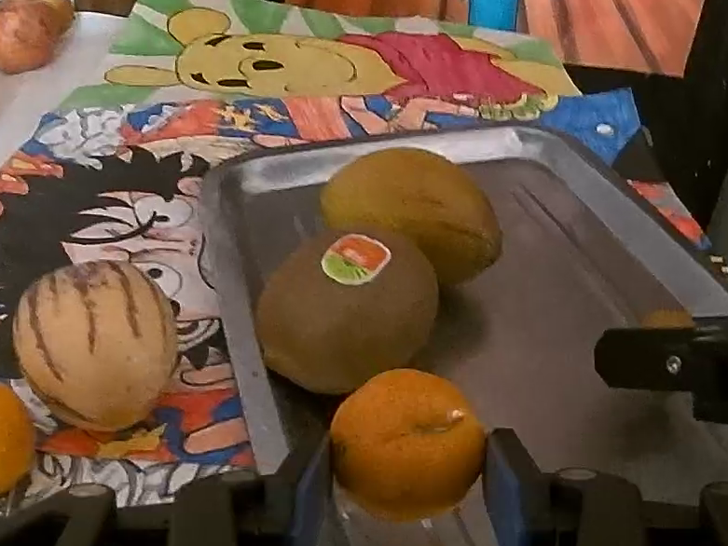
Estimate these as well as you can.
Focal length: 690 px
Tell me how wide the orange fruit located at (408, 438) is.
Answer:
approx. 3.4 centimeters
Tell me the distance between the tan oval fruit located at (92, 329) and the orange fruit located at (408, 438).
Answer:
approx. 9.5 centimeters
